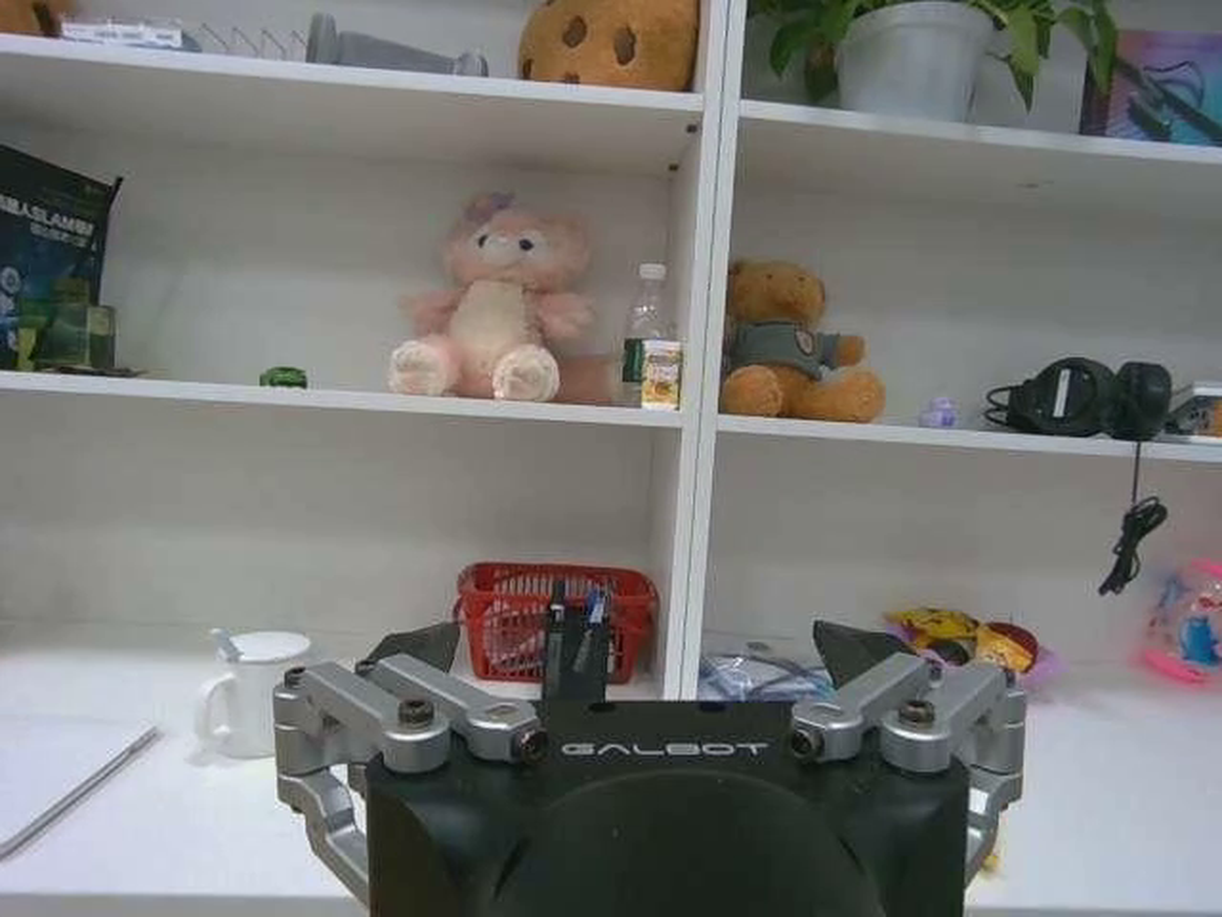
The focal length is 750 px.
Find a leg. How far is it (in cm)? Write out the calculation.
Position in the image: (426, 363)
Edges: (390, 365), (459, 365)
Span in the image = 459 - 390 = 69 px
Actual span ~ 7.9 cm
Distance = focal length * actual span / span in the image = 750 * 7.9 / 69 = 85.9 cm
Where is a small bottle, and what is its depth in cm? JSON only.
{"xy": [646, 325], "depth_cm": 91.9}
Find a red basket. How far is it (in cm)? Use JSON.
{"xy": [503, 597], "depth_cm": 89.2}
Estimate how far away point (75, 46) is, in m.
0.752
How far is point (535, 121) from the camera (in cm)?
85.4
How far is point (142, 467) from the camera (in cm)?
103.4
